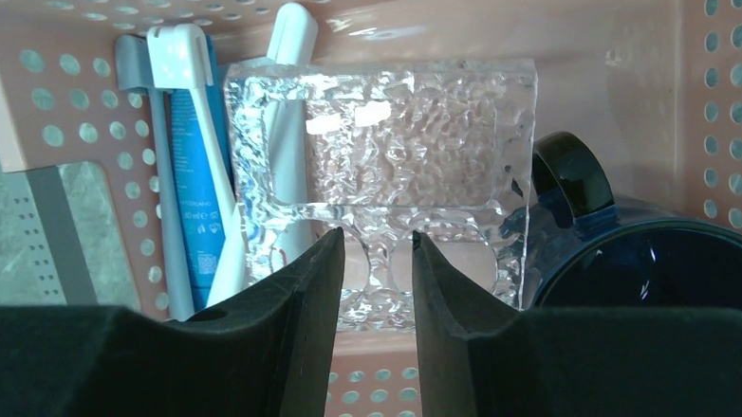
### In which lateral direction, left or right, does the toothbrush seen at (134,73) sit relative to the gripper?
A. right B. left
B

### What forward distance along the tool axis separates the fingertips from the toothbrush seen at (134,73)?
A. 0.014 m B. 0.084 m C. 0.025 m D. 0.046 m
B

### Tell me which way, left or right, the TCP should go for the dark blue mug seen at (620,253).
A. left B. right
B

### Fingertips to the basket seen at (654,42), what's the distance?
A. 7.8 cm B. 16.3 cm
B

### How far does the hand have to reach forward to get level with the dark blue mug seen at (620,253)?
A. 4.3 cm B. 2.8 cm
B

